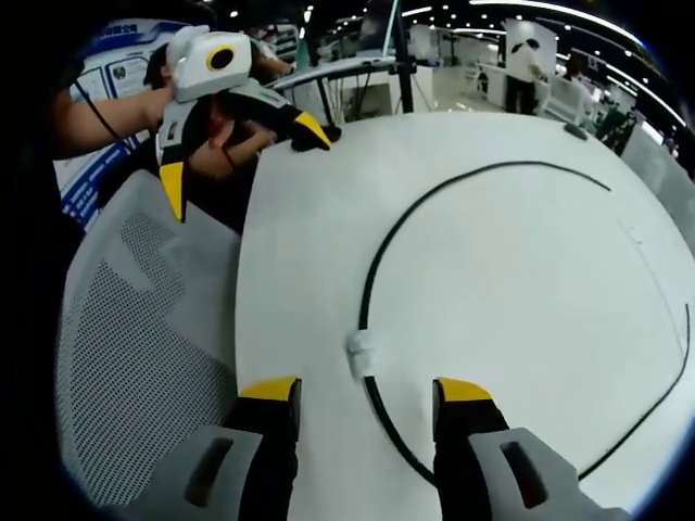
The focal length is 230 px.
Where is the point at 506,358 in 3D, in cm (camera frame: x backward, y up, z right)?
(-13.7, -6.7, 11.2)

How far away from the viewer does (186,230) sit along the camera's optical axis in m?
0.215

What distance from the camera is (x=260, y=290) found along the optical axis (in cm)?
20.8

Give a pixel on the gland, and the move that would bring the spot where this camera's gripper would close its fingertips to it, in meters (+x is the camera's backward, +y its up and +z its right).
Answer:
[359, 354], offset (-0.027, 0.003, -0.002)

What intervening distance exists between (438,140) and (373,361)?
37.2 centimetres

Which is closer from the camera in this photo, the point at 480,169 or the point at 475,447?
the point at 475,447

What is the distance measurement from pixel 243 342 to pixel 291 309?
54 millimetres

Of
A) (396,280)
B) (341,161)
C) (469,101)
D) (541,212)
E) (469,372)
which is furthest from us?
(469,101)

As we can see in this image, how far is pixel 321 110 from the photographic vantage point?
4.346 ft

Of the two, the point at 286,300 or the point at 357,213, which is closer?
the point at 286,300

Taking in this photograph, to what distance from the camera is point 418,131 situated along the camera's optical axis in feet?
1.214

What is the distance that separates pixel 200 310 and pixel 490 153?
0.469 meters

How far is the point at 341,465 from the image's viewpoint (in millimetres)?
113

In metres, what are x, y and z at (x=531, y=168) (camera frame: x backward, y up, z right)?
(-0.272, 0.168, 0.288)

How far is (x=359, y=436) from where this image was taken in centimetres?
12.5

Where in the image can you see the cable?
(379, 254)

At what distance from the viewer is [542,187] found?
9.56 inches

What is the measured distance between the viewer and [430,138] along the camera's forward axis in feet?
1.143

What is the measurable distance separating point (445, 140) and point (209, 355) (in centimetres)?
46.4
